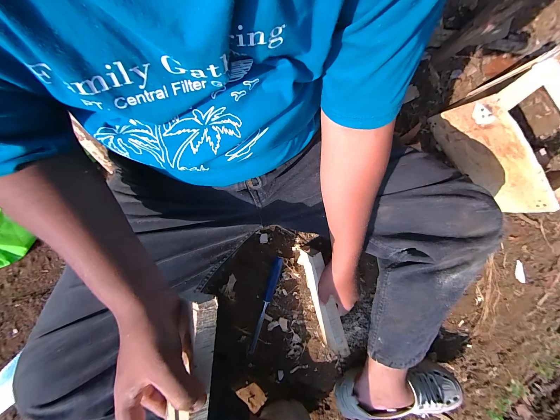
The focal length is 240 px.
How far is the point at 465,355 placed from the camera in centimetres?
67.9

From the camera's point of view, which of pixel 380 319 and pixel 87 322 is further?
pixel 380 319

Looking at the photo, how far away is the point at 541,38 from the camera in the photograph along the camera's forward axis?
0.68 meters

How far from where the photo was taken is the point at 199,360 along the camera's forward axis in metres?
0.24

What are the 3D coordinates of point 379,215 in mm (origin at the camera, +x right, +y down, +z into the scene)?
(169, 10, 403)

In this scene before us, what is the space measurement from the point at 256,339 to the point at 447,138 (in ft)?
2.20

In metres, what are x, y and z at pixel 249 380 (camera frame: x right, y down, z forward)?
(-0.071, 0.399, 0.557)

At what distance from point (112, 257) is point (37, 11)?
0.20m

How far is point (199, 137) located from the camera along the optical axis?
242 millimetres

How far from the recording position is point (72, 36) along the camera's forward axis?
0.15 metres

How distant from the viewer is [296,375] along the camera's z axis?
1.892 ft

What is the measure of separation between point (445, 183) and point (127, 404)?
475mm

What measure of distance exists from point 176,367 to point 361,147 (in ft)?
1.02

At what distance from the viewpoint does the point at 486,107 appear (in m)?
0.47

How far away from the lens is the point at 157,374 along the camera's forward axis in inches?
8.60

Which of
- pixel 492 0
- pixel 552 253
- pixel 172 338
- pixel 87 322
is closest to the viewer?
pixel 172 338

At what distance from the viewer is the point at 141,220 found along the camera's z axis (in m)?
0.35

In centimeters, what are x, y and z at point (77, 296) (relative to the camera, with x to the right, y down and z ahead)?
(-27.8, 11.8, 32.7)

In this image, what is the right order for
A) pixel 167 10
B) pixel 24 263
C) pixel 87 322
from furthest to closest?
pixel 24 263
pixel 87 322
pixel 167 10

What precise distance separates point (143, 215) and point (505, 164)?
2.294 ft

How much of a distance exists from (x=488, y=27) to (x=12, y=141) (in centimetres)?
78.6

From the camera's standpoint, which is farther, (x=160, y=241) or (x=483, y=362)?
(x=483, y=362)

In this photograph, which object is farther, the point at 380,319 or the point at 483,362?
the point at 483,362
